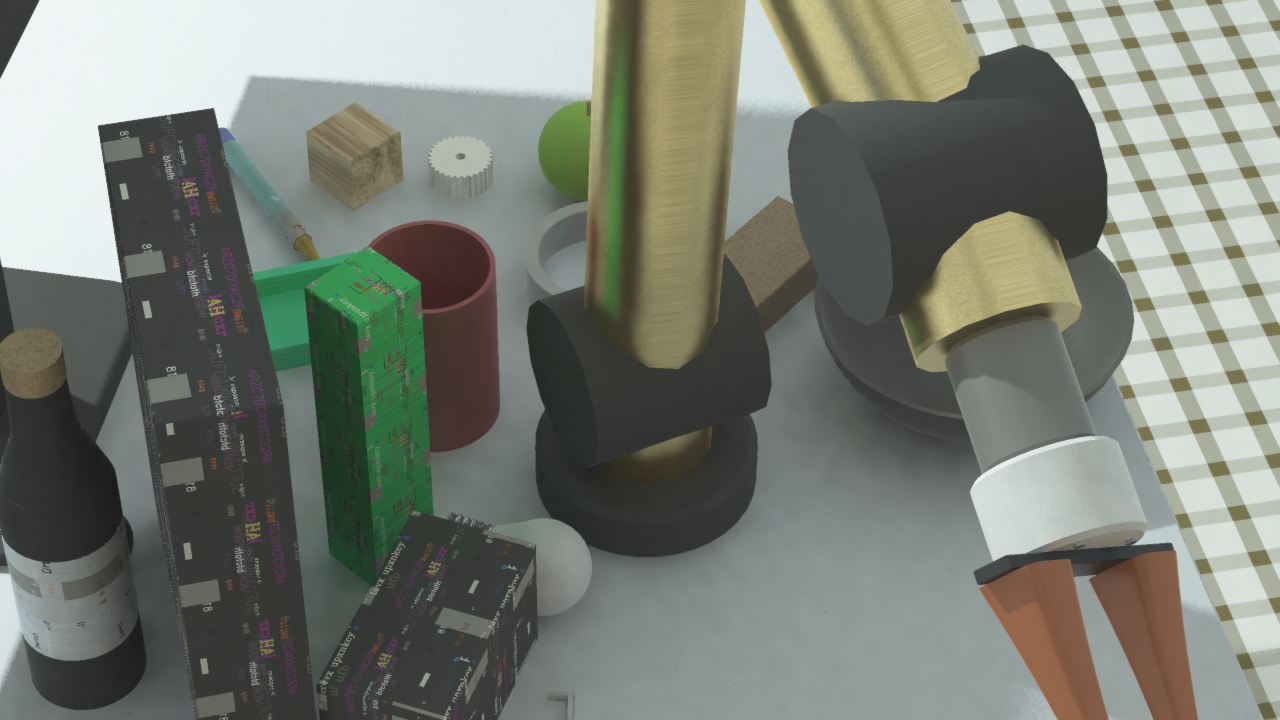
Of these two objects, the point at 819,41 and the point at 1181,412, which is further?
the point at 1181,412

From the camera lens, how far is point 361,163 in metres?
1.805

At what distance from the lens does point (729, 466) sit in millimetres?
1631

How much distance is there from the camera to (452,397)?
1.656 metres

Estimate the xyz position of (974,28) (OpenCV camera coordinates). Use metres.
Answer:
(0.373, -0.370, 3.363)

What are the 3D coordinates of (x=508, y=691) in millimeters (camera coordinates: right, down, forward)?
(-68, 171, 1557)

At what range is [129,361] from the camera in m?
1.732

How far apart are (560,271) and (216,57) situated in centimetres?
29.8

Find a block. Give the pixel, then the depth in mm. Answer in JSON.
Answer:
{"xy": [355, 156], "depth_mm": 1800}

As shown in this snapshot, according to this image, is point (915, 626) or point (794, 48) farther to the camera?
point (915, 626)

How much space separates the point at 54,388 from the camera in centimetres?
141.4

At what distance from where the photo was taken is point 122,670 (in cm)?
154.5

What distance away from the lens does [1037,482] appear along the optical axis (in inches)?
46.80

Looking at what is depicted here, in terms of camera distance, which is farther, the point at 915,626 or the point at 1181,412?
the point at 1181,412

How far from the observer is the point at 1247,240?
311.9cm

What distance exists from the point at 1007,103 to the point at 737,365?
37.7 centimetres

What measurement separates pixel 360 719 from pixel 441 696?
4.4 centimetres

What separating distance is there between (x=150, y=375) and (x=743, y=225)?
533 mm
